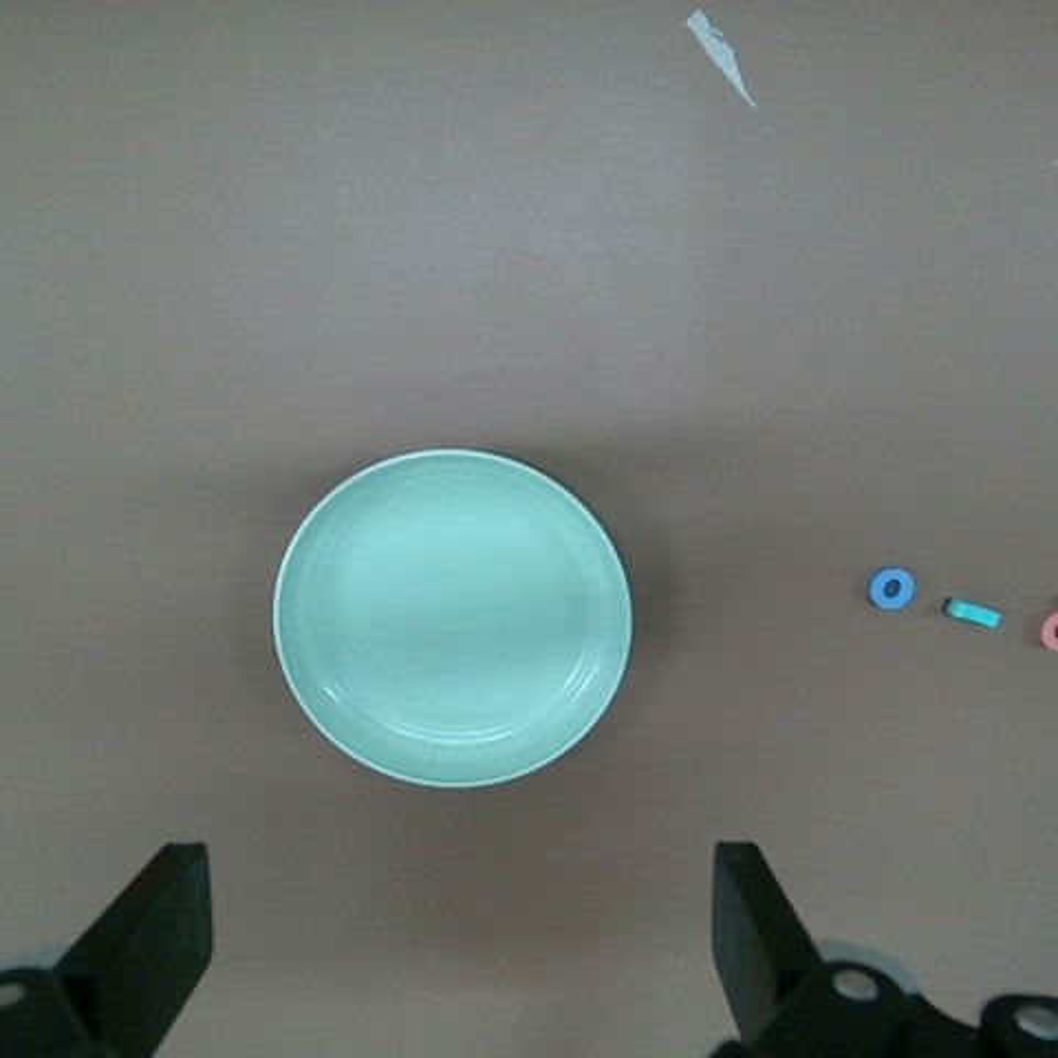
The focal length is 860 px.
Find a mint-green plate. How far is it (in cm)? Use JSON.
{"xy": [455, 616], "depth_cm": 49.6}
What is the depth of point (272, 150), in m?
0.441
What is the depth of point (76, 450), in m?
0.477
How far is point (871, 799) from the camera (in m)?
0.529
